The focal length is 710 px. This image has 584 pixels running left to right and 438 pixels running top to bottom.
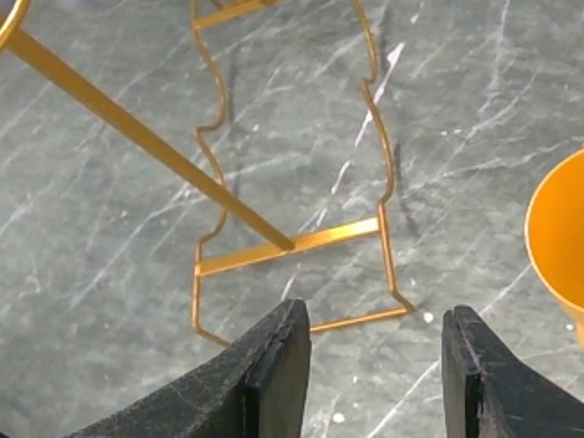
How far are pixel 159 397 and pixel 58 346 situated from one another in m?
0.581

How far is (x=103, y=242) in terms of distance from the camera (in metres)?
0.663

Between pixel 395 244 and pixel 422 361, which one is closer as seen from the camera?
pixel 422 361

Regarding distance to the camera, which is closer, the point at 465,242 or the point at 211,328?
the point at 465,242

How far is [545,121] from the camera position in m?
0.503

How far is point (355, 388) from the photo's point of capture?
49.8 cm

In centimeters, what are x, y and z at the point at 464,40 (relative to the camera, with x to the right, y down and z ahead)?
(13.9, -14.5, 56.2)

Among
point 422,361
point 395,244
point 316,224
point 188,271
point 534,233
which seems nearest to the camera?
point 534,233

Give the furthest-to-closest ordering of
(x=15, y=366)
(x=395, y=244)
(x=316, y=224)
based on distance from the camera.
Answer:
(x=15, y=366) > (x=316, y=224) > (x=395, y=244)

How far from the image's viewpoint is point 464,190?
0.514 meters

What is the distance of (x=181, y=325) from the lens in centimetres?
59.0

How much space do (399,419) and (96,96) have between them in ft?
0.932

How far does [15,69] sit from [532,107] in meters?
0.570

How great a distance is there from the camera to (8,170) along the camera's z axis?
0.760 meters

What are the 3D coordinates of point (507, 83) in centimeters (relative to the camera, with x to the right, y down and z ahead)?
(16.5, -10.4, 52.9)

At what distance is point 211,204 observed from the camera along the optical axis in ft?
2.038

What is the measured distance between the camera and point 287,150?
0.605 meters

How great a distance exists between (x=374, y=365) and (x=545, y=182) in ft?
0.751

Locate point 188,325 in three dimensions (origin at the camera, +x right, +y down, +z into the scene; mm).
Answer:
(-81, 85, 586)

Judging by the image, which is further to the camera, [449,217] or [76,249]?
[76,249]

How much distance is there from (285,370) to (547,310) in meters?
0.368

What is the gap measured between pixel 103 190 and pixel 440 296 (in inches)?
13.67

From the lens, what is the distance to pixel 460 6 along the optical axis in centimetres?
57.6
